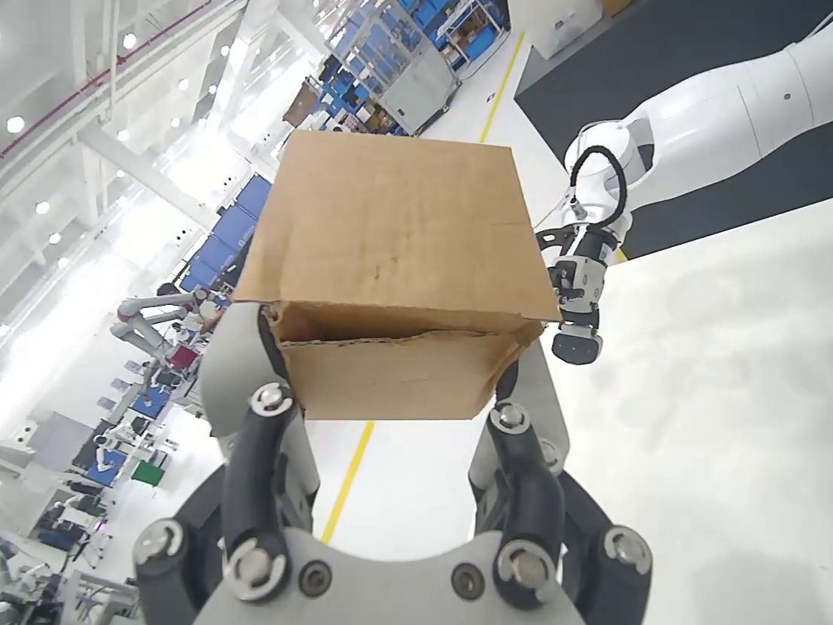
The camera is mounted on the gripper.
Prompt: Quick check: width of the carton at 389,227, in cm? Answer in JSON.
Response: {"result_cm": 7.9}

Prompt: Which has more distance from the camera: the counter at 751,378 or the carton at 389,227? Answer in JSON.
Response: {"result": "counter"}

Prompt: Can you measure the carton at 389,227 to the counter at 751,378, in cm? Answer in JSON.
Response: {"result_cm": 59.7}

